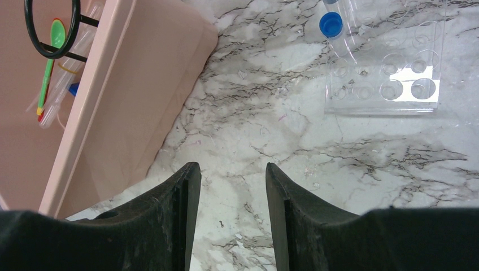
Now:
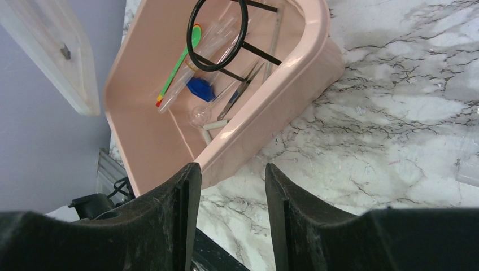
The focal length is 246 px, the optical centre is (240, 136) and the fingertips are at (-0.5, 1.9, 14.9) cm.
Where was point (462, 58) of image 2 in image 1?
[310, 2]
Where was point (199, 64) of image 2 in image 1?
[44, 52]
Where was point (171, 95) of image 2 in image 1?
[52, 104]
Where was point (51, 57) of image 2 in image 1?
out of view
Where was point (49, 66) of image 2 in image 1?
out of view
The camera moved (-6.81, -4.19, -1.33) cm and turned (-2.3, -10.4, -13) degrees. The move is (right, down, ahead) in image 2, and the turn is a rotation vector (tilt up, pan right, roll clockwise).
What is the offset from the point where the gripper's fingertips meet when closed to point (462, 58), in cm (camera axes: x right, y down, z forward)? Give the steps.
In image 1: (310, 2)
Lens distortion: small
Without the rotation = (310, 2) rotated by (2.3, 10.4, 13) degrees = (397, 4)
Shift in x = 397 - 462 = -65 px
Pixels from centre = 397 - 240 = 157 px
Depth = (focal length * move right - pixels from centre * move ahead) / shift = (246 * (-6.81) - 157 * (-1.33)) / (-65) = (-1675.26 - (-208.81)) / (-65) = -1466.45 / (-65) = 22.6 cm
Right of the camera ≈ 20.6 cm
Down from the camera ≈ -7.3 cm
Offset = (right, down, depth) - fingertips = (20.6, -7.3, 22.6) - (-0.5, 1.9, 14.9) = (21.1, -9.2, 7.7) cm
Would closing now pinch that exact spot? no
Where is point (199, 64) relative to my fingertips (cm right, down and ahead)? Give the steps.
In image 1: (44, 52)
Lens distortion: small
Without the rotation = (44, 52) rotated by (2.3, 10.4, 13) degrees = (127, 17)
Shift in x = 127 - 199 = -72 px
Pixels from centre = 127 - 240 = -113 px
Depth = (focal length * move right - pixels from centre * move ahead) / shift = (246 * (-6.81) - (-113) * (-1.33)) / (-72) = (-1675.26 - 150.29) / (-72) = -1825.55 / (-72) = 25.4 cm
Right of the camera ≈ -4.3 cm
Down from the camera ≈ -7.6 cm
Offset = (right, down, depth) - fingertips = (-4.3, -7.6, 25.4) - (-0.5, 1.9, 14.9) = (-3.8, -9.5, 10.5) cm
Would closing now pinch that exact spot? no
